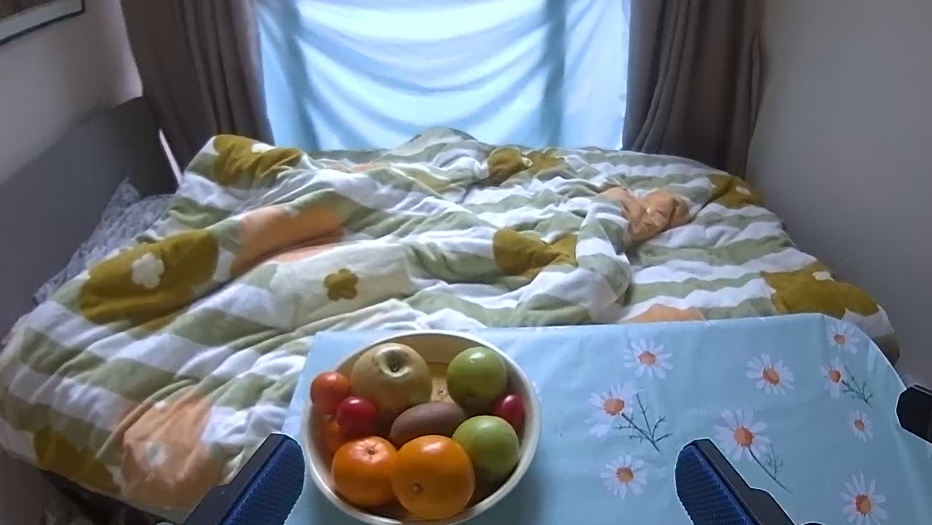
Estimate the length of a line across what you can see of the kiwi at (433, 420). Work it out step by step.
Real size ≈ 6.0 cm
Opposite edges: (390, 429), (464, 414)
Apparent size = √((464 - 390)² + (429 - 414)²) = 76 px
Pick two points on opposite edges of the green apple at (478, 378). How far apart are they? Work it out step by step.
Real size ≈ 5.1 cm
Opposite edges: (455, 356), (498, 397)
Apparent size = √((498 - 455)² + (397 - 356)²) = 59 px
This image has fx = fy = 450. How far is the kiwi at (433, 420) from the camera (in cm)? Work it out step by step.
Depth = focal length × real size / apparent size = 450 × 6.0 / 76 = 35.5 cm
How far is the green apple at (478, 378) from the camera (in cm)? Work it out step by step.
Depth = focal length × real size / apparent size = 450 × 5.1 / 59 = 38.9 cm
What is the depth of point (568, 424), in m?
0.389
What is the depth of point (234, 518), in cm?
7.3
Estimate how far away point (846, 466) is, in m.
0.319
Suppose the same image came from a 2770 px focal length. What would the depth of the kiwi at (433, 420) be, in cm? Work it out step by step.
Depth = focal length × real size / apparent size = 2770 × 6.0 / 76 = 218.7 cm
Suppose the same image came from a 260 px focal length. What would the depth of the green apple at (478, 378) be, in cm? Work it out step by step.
Depth = focal length × real size / apparent size = 260 × 5.1 / 59 = 22.5 cm
